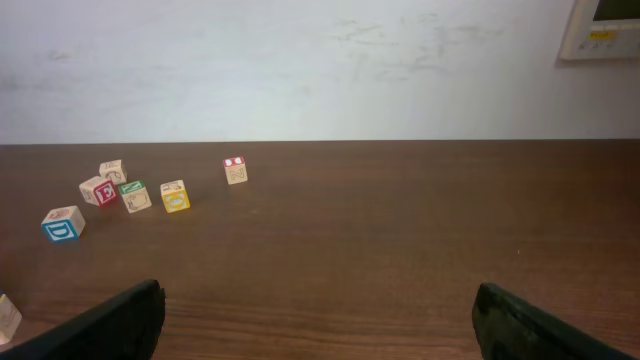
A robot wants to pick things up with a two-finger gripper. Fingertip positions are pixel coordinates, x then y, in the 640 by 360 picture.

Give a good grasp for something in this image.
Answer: [[34, 239], [96, 223]]

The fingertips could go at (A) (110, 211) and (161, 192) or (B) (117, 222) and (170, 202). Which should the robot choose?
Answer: A

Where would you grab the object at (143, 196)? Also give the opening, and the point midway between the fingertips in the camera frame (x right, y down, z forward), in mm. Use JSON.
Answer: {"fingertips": [[117, 205], [157, 198]], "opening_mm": 52, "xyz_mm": [-252, 32, 453]}

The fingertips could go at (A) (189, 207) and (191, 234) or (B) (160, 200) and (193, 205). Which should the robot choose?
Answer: B

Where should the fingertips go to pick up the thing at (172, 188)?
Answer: [[150, 206], [203, 197]]

